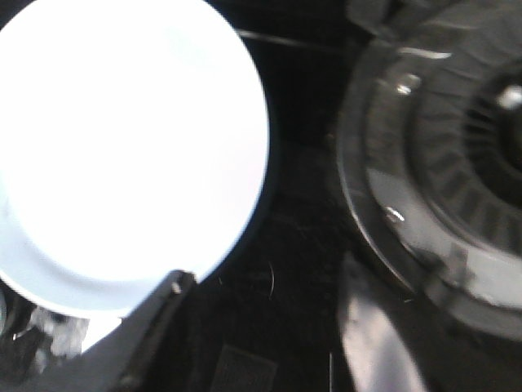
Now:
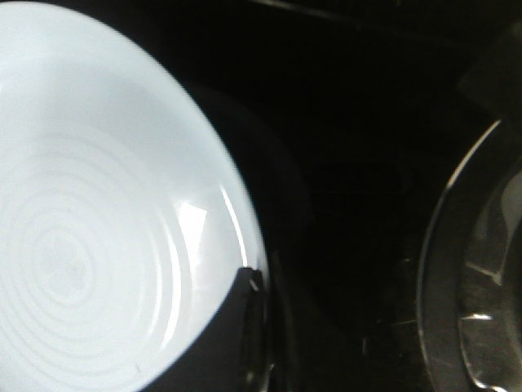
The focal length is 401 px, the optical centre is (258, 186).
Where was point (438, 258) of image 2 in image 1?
[349, 129]
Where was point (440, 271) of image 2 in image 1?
[351, 138]
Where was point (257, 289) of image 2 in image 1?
on the gripper
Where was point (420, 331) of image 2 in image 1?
[342, 182]
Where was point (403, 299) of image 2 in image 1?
[331, 167]
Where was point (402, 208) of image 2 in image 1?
[327, 106]
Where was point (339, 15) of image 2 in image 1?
out of view
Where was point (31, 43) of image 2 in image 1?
out of view
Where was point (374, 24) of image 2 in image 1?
out of view
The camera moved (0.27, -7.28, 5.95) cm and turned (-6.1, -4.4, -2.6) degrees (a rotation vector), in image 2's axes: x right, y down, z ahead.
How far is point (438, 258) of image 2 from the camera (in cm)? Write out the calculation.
In image 1: (349, 129)
Lens distortion: small
Without the rotation = (349, 129) rotated by (6.1, 4.4, 2.6) degrees = (388, 88)
Disparity in y = 88 − 258 = -170 px
Pixels from centre = 88 − 186 = -98 px
Depth = (focal length × move down − pixels from centre × move ahead) ÷ disparity = (401 × (-7.28) − (-98) × 5.95) ÷ (-170) = (-2919.28 − (-583.1)) ÷ (-170) = -2336.18 ÷ (-170) = 13.7 cm
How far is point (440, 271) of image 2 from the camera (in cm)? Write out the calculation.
In image 1: (351, 138)
Lens distortion: small
Without the rotation = (351, 138) rotated by (6.1, 4.4, 2.6) degrees = (389, 98)
Disparity in y = 98 − 271 = -173 px
Pixels from centre = 98 − 186 = -88 px
Depth = (focal length × move down − pixels from centre × move ahead) ÷ disparity = (401 × (-7.28) − (-88) × 5.95) ÷ (-173) = (-2919.28 − (-523.6)) ÷ (-173) = -2395.68 ÷ (-173) = 13.8 cm
